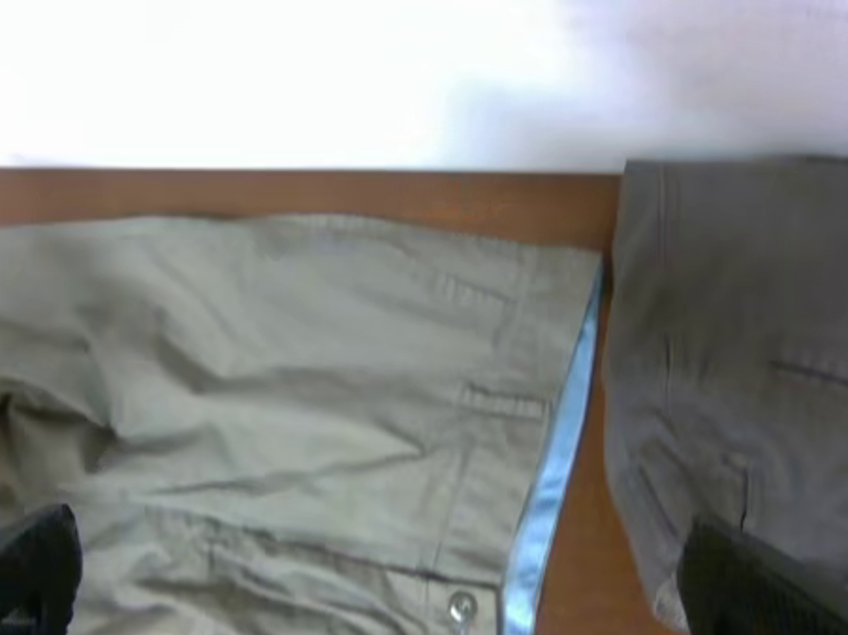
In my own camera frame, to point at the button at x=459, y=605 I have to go down.
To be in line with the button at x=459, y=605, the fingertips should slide 4 cm to the right.
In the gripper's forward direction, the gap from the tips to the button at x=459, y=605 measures 17 cm.
